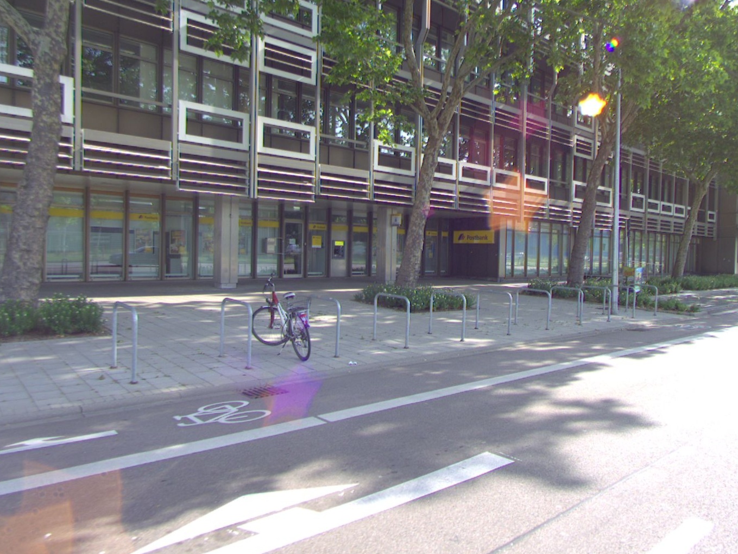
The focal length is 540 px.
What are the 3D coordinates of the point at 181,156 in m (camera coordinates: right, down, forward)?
(-5.43, -3.34, 15.39)

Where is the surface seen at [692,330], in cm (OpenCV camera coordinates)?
(732, 116, 1235)

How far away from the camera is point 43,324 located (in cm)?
870

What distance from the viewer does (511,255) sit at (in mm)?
29669

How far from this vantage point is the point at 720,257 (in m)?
46.3

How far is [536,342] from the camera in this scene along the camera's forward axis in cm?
1035

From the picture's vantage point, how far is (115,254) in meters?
18.3

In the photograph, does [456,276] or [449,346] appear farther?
[456,276]

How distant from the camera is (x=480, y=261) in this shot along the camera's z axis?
28.2 metres

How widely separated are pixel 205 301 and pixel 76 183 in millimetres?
6991

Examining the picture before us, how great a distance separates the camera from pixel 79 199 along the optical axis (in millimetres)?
17587

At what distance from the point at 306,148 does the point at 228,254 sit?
15.2 ft

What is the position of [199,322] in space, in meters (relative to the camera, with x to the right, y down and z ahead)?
(-3.41, 0.88, 10.77)

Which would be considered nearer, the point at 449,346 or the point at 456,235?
the point at 449,346

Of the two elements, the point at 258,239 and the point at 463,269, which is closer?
the point at 258,239

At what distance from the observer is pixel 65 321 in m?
8.79

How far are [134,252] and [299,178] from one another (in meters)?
6.26

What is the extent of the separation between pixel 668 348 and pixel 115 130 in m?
14.6

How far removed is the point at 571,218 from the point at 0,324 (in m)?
27.5

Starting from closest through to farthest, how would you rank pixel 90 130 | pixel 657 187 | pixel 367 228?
pixel 90 130
pixel 367 228
pixel 657 187

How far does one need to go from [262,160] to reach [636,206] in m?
27.6

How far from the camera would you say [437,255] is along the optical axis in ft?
95.3

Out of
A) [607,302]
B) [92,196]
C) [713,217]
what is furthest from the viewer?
[713,217]
